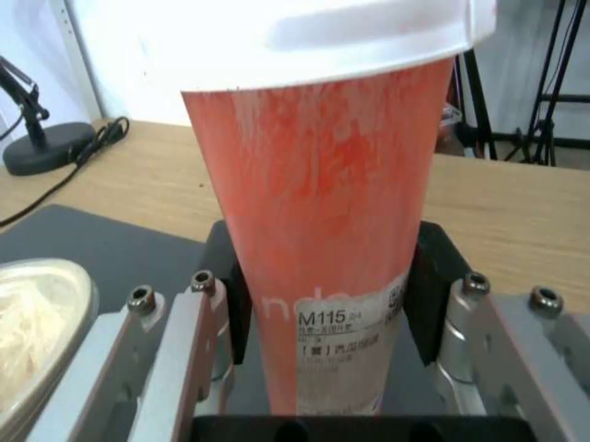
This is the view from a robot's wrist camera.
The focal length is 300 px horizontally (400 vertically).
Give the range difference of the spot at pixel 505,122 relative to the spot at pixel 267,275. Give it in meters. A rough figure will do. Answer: ~2.19 m
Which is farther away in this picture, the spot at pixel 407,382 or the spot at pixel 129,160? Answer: the spot at pixel 129,160
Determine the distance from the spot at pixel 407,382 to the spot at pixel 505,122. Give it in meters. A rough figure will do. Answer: ~2.65 m
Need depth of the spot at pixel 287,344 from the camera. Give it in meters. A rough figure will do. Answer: ~0.09 m
